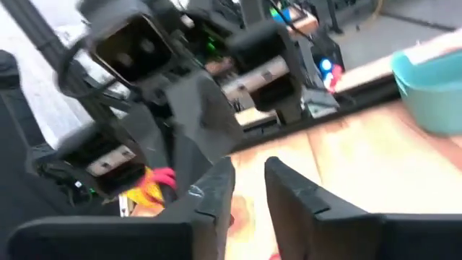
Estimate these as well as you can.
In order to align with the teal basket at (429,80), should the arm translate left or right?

right

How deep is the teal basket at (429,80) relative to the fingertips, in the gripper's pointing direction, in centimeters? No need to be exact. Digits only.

28

